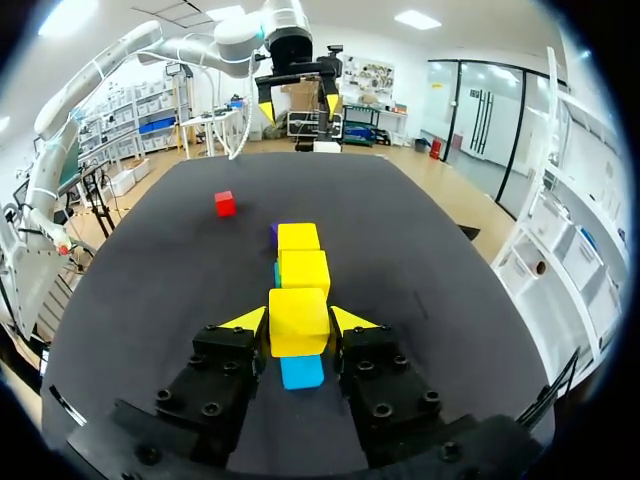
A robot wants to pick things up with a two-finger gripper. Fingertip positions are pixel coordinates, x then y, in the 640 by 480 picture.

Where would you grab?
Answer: [[211, 210], [240, 204]]

